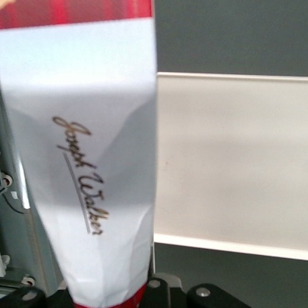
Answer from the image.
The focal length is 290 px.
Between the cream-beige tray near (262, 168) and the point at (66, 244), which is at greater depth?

Out of the cream-beige tray near (262, 168) and the point at (66, 244), the one further from the camera is the cream-beige tray near (262, 168).

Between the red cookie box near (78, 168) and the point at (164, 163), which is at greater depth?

Out of the red cookie box near (78, 168) and the point at (164, 163), the one further from the camera is the point at (164, 163).

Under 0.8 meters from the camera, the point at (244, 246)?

yes

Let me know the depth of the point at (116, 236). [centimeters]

The distance between the lens and the point at (116, 236) is 7 centimeters.

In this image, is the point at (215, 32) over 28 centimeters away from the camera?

yes

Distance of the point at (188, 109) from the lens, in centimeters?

The camera is separated from the point at (188, 109) by 40 centimeters.

